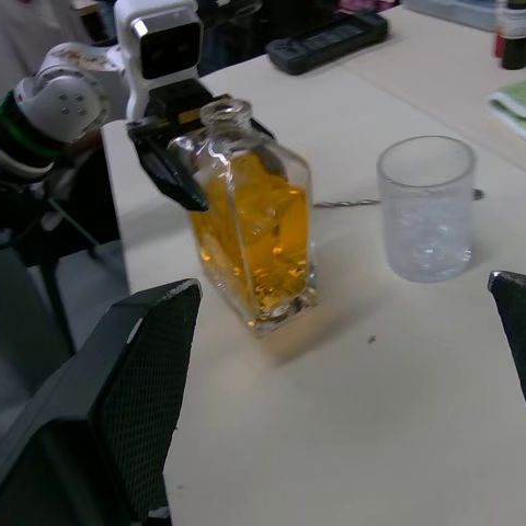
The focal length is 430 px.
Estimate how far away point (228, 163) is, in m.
0.250
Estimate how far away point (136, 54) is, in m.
0.281
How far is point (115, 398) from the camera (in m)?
0.061
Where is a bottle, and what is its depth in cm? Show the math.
Location: (255, 254)
Endpoints: (223, 100), (283, 321)
Size in pixels = √((283 - 223)² + (321 - 100)²) = 229 px
Real size ≈ 15.6 cm
Depth = focal length · real size / size in pixels = 430 · 15.6 / 229 = 29.3 cm
